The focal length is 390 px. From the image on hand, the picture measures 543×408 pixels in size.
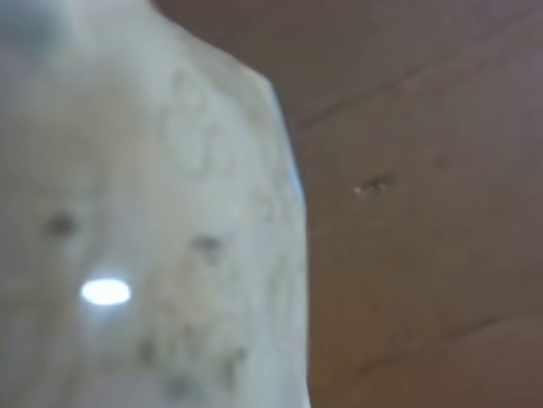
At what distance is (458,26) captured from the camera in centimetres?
19.7

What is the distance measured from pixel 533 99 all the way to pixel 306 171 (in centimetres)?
11.1

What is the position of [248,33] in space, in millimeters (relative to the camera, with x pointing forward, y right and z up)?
(205, -12, 89)

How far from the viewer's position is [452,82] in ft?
0.66

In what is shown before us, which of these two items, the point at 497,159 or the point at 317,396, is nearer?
the point at 497,159

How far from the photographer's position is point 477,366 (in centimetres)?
23.0

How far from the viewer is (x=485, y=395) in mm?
233

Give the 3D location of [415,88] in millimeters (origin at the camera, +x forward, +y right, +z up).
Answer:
(203, 70, 57)

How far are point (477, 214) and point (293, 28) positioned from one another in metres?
0.13

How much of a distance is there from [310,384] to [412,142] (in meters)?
0.15

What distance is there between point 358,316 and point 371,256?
36 millimetres

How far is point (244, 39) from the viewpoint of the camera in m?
0.20

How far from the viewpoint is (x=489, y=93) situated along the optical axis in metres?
0.20

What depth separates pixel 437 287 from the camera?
0.22 m

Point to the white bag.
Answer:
[84,230]

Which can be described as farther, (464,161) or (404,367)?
(404,367)

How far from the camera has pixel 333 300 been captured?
227 mm
